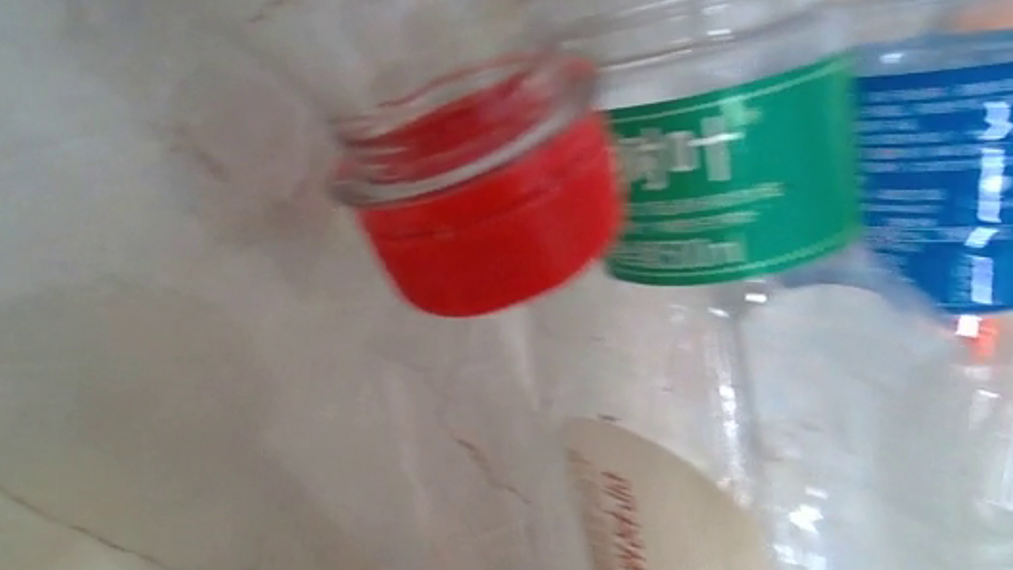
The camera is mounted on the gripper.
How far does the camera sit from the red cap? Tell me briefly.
About 7.8 centimeters.
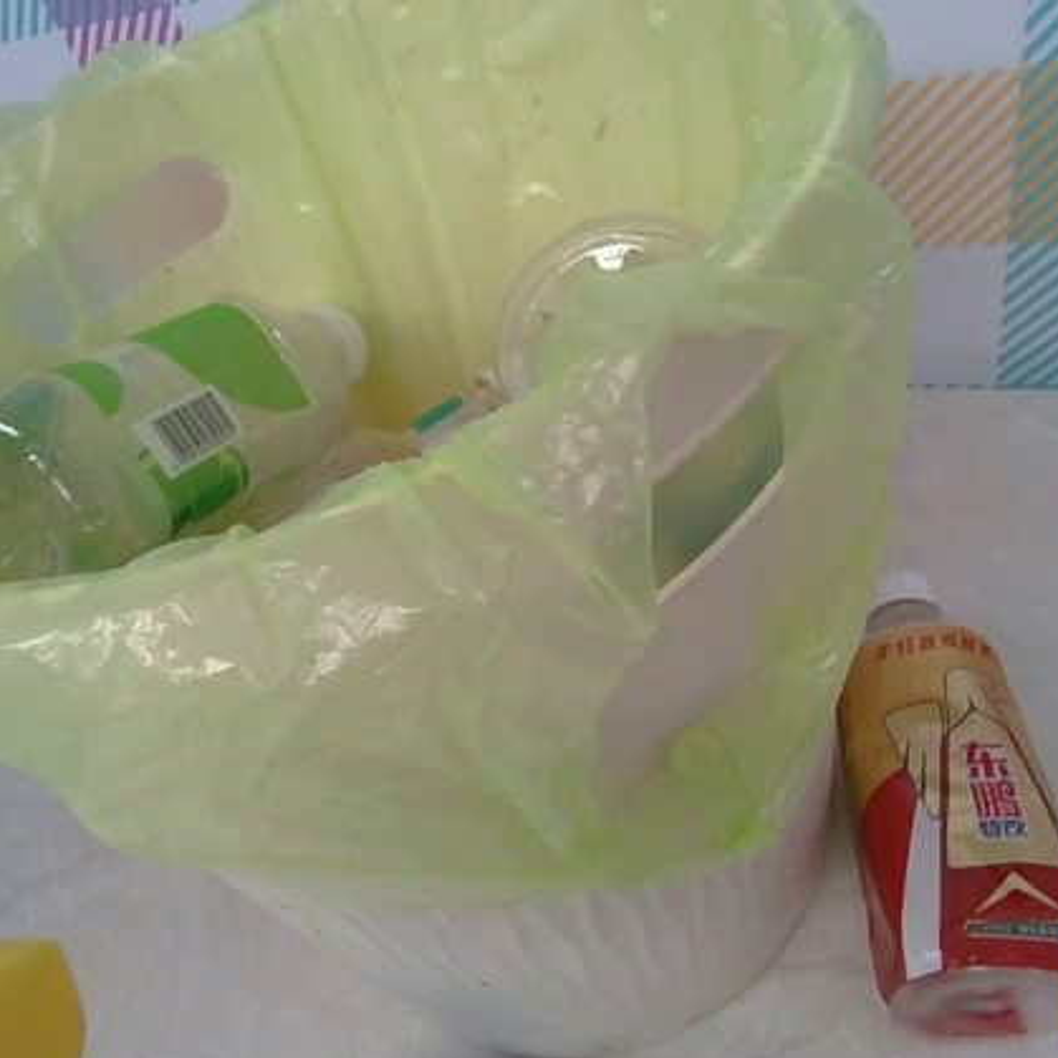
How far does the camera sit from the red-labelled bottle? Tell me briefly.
About 31.1 centimeters.
